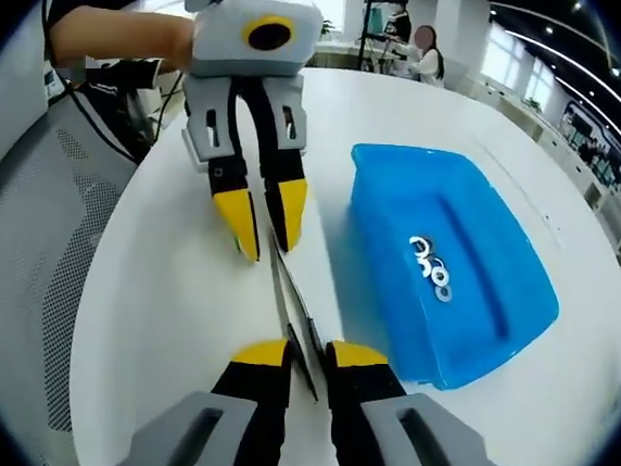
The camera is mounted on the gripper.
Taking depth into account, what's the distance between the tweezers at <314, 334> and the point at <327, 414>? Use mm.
49mm

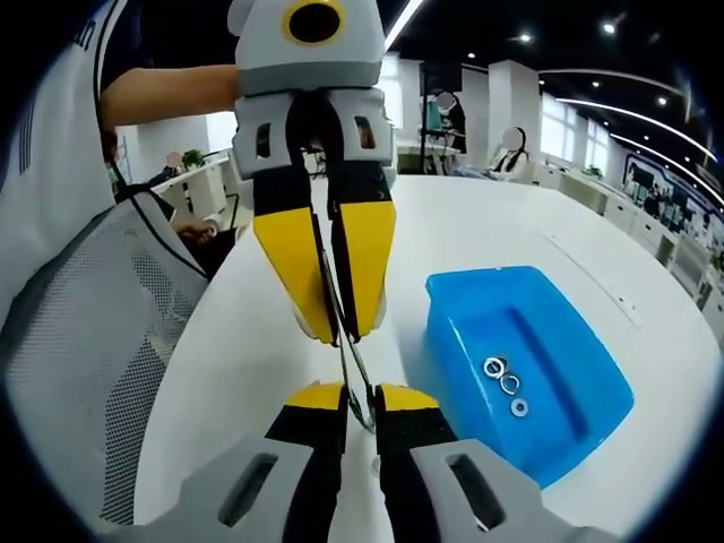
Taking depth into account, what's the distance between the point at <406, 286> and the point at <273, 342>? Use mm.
149mm

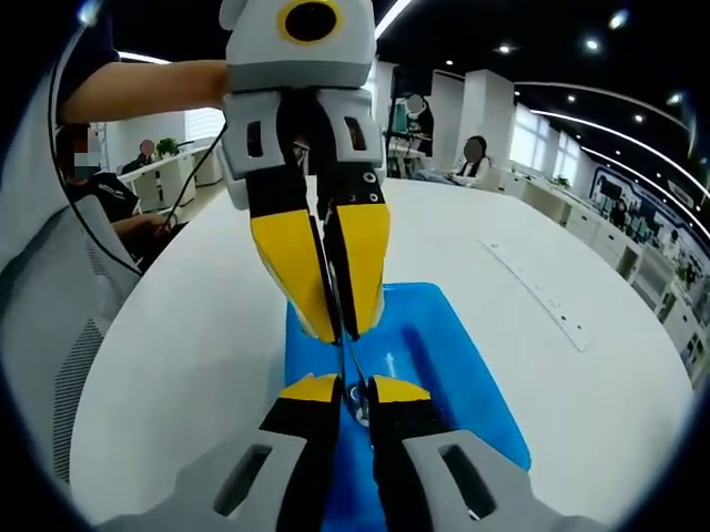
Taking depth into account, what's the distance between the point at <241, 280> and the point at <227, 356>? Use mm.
108mm

